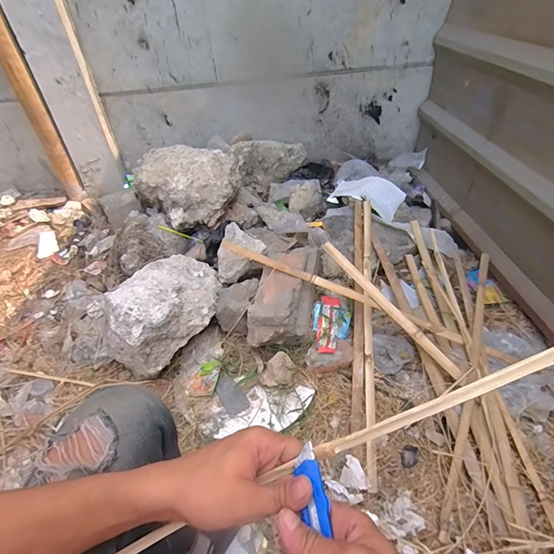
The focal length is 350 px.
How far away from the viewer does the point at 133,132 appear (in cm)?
146.2

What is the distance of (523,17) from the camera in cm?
90.3

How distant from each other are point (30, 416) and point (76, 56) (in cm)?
115.6

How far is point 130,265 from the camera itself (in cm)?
113.9

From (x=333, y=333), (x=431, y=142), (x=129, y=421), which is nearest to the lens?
(x=129, y=421)

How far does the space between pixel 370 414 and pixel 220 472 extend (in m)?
0.646

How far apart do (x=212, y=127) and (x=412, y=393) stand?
1.243 m

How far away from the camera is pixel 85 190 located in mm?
1518

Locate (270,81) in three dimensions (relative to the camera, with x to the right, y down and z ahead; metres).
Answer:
(-0.024, -0.750, 1.359)

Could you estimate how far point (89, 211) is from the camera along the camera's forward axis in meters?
1.455

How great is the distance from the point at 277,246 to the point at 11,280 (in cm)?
92.3

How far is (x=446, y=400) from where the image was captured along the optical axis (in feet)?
0.954

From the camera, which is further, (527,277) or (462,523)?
(527,277)

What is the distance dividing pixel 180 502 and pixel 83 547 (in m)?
0.102

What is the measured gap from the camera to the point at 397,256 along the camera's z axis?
1.184 meters

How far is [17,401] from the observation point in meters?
0.906

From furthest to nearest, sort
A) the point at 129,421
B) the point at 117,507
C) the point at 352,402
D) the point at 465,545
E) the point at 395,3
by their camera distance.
the point at 395,3, the point at 352,402, the point at 465,545, the point at 129,421, the point at 117,507

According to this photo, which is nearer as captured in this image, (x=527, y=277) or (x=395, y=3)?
(x=527, y=277)

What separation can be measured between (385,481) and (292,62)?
1.371 metres

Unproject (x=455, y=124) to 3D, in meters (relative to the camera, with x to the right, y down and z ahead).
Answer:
(0.627, -0.537, 1.244)

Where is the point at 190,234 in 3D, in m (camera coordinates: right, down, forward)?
(-0.302, -0.147, 1.231)

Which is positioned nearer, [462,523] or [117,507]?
[117,507]

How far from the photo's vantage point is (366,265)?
1.102 m
